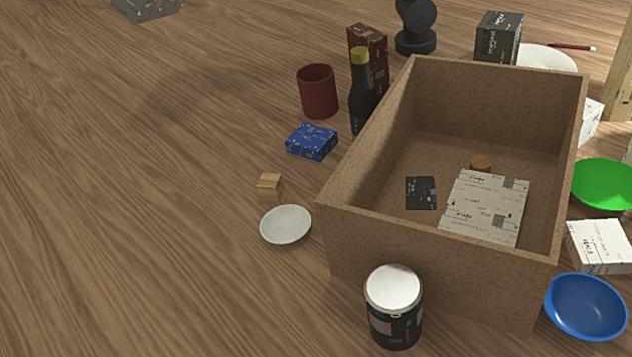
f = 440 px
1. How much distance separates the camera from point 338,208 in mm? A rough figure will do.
574
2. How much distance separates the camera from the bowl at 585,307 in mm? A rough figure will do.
588
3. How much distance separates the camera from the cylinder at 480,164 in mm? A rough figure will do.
784
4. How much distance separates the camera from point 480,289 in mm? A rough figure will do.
549
